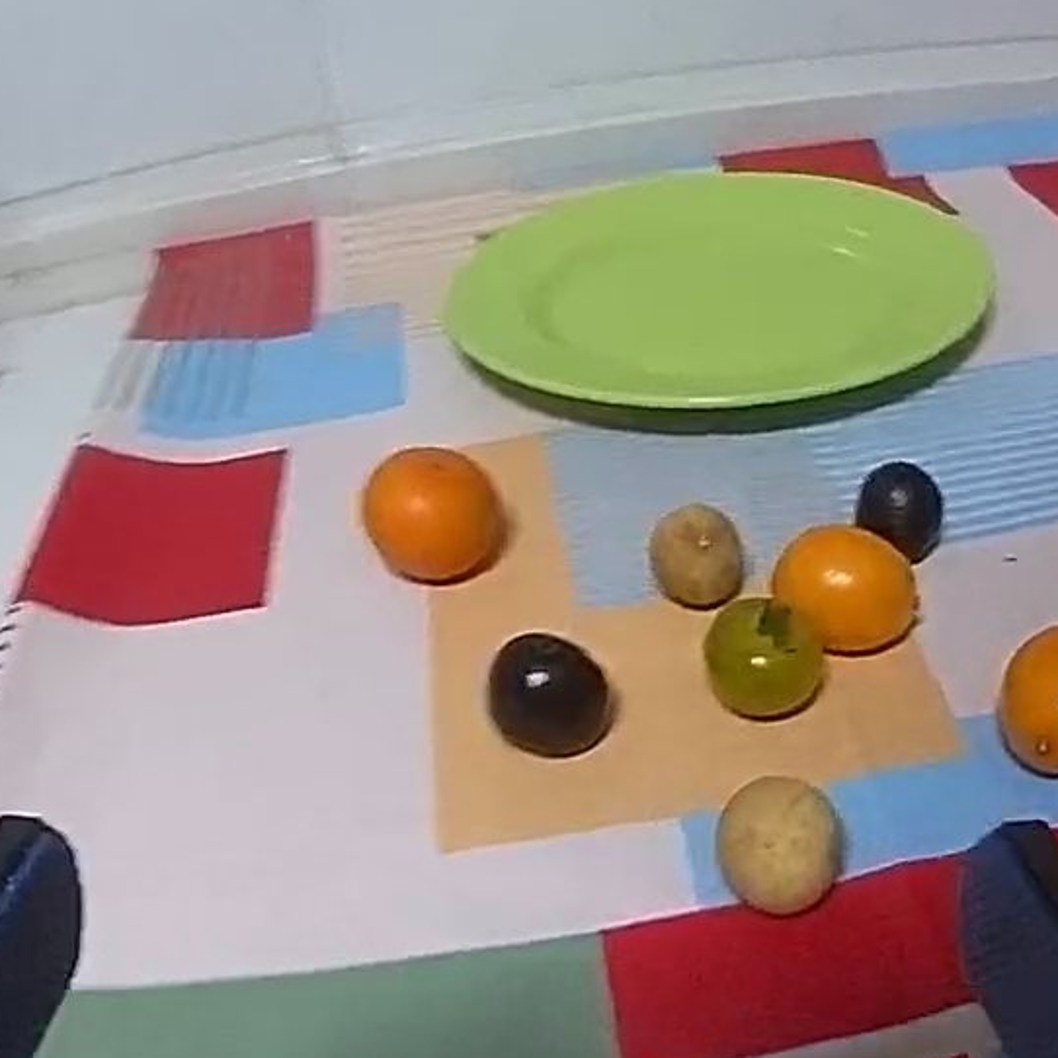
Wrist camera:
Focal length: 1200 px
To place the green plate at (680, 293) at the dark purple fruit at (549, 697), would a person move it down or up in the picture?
Down.
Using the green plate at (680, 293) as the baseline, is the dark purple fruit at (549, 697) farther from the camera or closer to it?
Closer.
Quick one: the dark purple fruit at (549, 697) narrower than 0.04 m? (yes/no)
Yes.
